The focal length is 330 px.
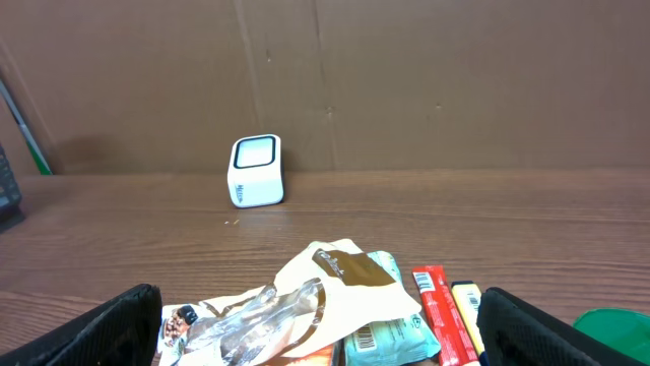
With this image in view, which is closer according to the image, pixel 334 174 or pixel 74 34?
pixel 334 174

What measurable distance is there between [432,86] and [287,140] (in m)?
0.29

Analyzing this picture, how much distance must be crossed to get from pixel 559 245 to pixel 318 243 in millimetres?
280

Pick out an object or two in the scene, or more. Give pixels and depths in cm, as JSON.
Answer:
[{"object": "teal packet", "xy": [386, 341], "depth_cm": 26.6}, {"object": "red stick pack", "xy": [435, 304], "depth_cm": 31.2}]

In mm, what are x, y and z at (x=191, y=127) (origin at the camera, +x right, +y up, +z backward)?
(-286, 118, -721)

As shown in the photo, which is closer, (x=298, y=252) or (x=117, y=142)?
(x=298, y=252)

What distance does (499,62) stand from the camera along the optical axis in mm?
506

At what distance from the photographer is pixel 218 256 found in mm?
446

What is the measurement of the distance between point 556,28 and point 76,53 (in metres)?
0.92

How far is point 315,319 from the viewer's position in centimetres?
26.7

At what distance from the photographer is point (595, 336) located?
0.18 metres

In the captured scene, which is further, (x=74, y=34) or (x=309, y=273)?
(x=74, y=34)

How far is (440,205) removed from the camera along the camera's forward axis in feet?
1.61

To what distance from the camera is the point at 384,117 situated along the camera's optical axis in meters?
0.59

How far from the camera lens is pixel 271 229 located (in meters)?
0.49

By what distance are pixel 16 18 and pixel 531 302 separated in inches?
42.75

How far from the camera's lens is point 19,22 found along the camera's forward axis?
2.401 feet

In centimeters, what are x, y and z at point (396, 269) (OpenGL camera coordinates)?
(7.4, -8.8, -32.7)
